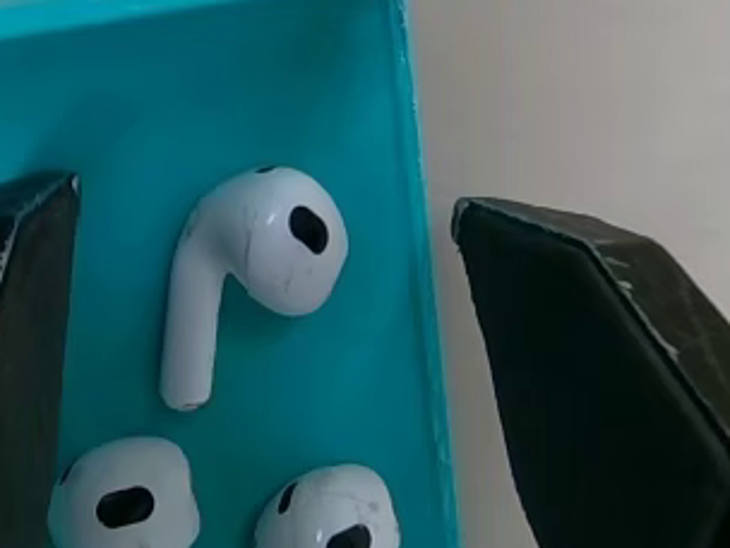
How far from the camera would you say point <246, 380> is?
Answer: It's roughly 4.7 in from the lens.
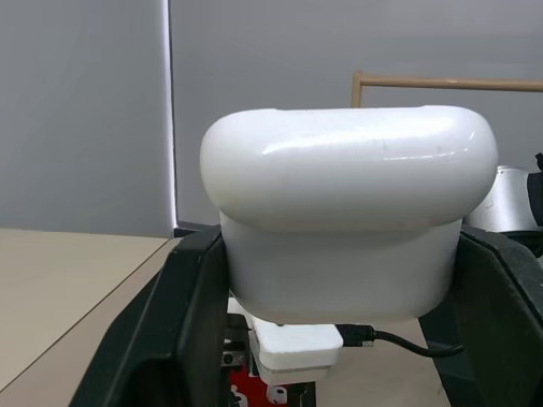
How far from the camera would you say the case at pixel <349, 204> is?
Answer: It's roughly 2.8 in from the lens.
